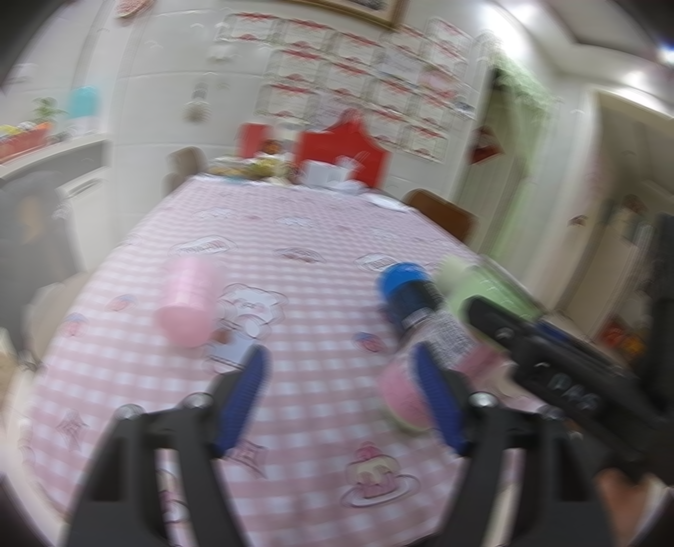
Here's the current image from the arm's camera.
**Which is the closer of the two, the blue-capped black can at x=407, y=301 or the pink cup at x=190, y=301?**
The pink cup.

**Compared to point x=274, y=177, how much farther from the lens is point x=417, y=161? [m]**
0.604m.

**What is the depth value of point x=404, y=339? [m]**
0.252m.

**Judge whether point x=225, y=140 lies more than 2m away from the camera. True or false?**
False.

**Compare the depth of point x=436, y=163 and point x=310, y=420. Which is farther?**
Point x=436, y=163.

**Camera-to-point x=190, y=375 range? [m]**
0.181m.

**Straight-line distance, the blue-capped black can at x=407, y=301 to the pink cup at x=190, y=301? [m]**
0.211m.

